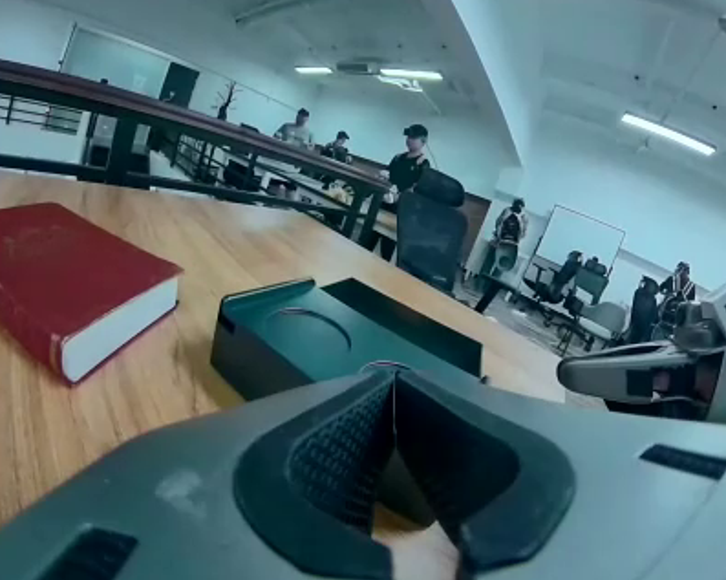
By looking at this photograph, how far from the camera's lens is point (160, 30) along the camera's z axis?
284.8cm

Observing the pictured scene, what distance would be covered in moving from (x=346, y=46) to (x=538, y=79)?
3.376 metres

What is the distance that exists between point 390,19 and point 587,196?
4.071 meters

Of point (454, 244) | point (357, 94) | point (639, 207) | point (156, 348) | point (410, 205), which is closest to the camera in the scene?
point (156, 348)

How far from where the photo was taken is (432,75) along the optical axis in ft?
11.232

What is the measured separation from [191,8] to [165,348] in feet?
20.202

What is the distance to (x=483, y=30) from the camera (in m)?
1.321

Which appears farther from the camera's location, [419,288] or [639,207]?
[639,207]

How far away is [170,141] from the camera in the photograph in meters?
3.788

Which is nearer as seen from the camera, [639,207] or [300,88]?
[639,207]

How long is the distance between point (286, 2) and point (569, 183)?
5414mm

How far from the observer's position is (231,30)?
11.828 ft

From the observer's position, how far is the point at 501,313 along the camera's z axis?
3429 mm

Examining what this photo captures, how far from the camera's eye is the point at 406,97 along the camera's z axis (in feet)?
14.856

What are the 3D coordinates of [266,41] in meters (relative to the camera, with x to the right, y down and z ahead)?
(-2.138, -4.956, 4.142)

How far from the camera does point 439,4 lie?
3.436 ft

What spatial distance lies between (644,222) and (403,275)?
487.4 cm

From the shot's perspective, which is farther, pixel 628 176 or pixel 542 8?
pixel 628 176

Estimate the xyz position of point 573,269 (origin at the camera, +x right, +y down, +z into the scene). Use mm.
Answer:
(3051, -185, 3407)

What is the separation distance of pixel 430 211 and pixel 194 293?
1258 millimetres

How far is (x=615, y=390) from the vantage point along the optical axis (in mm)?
157

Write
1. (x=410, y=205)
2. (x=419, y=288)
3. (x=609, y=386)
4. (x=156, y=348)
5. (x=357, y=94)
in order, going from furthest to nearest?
(x=357, y=94)
(x=410, y=205)
(x=419, y=288)
(x=156, y=348)
(x=609, y=386)

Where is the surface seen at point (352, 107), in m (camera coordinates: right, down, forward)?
(-0.287, -3.752, 4.932)
